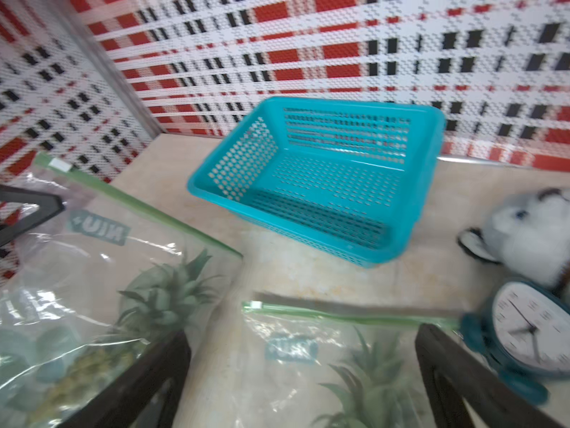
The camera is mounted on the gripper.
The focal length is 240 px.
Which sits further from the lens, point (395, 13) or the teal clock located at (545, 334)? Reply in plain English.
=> Between point (395, 13) and the teal clock located at (545, 334), the one that lies farther from the camera is point (395, 13).
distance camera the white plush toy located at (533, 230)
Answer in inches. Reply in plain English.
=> The depth of the white plush toy located at (533, 230) is 9.2 in.
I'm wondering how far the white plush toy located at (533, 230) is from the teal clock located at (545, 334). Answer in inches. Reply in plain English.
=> As the crow flies, the teal clock located at (545, 334) to the white plush toy located at (533, 230) is 3.7 in.
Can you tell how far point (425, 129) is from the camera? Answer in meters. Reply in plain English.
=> Measured from the camera, point (425, 129) is 0.351 m away.
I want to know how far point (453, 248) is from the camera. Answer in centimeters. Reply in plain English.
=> The camera sees point (453, 248) at a depth of 32.5 cm.
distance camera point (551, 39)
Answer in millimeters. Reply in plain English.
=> The distance from the camera to point (551, 39) is 277 mm.
